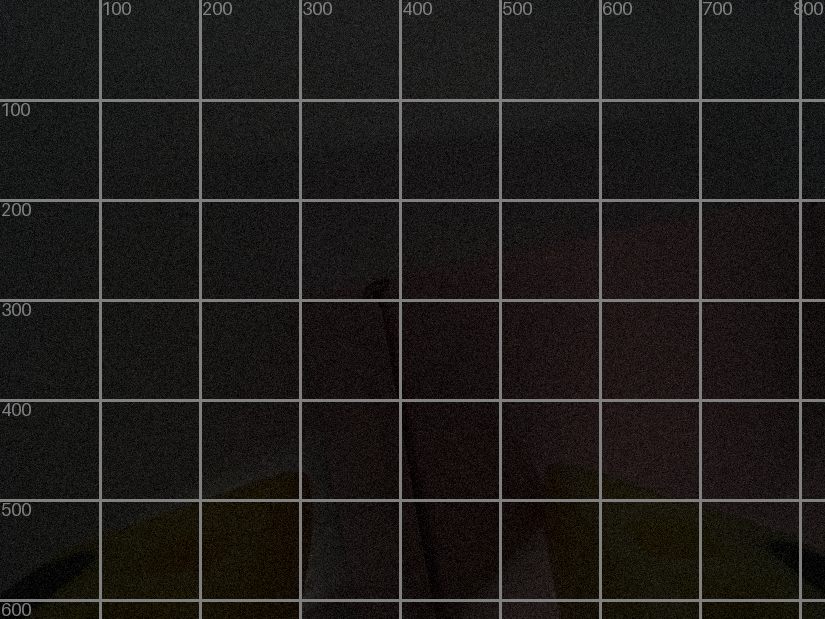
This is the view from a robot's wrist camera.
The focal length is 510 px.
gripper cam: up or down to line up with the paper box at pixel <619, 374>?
Up.
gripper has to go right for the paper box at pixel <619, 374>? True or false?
True.
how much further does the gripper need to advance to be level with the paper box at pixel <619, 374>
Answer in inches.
1.0 in.
